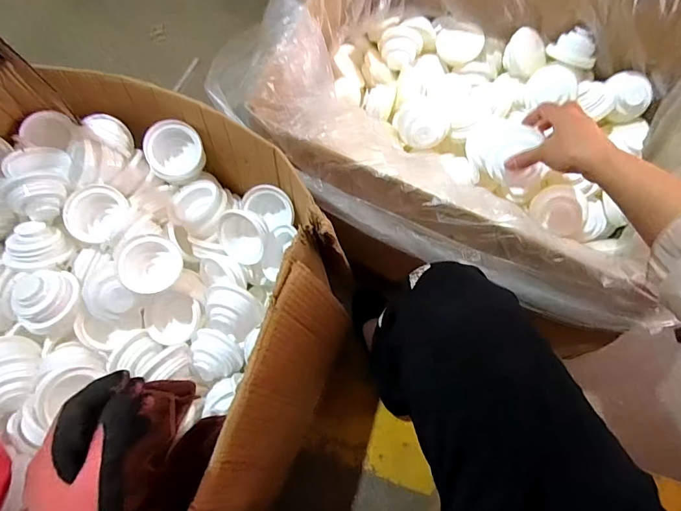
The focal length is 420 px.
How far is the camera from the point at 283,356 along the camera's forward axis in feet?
1.505

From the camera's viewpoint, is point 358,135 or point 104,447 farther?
point 358,135

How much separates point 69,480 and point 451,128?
0.638 meters

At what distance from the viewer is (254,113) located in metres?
0.566

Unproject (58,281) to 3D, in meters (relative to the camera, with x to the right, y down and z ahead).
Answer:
(-0.339, 0.031, 0.505)

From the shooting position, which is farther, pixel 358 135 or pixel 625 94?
pixel 625 94

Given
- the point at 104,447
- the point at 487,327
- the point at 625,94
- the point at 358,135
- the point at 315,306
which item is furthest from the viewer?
the point at 625,94

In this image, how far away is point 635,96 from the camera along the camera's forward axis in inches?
27.06

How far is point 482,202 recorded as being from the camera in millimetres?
515

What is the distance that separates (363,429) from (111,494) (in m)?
0.561

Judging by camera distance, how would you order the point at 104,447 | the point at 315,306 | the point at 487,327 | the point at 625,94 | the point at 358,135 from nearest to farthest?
1. the point at 104,447
2. the point at 487,327
3. the point at 315,306
4. the point at 358,135
5. the point at 625,94

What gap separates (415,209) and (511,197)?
9.64 inches

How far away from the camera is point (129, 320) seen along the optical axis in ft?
1.823

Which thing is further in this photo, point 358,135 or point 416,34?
point 416,34

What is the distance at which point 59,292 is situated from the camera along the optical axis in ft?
1.653

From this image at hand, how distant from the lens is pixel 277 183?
1.868 ft

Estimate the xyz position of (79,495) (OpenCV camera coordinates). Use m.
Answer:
(-0.167, 0.154, 0.270)

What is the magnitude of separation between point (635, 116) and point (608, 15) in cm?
17.1

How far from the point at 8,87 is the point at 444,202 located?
61.2 centimetres

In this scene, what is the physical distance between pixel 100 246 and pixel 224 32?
2.380ft

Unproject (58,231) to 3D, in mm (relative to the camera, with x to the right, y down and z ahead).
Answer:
(-362, -30, 541)

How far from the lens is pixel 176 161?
23.78 inches

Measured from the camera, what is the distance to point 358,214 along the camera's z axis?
557 millimetres
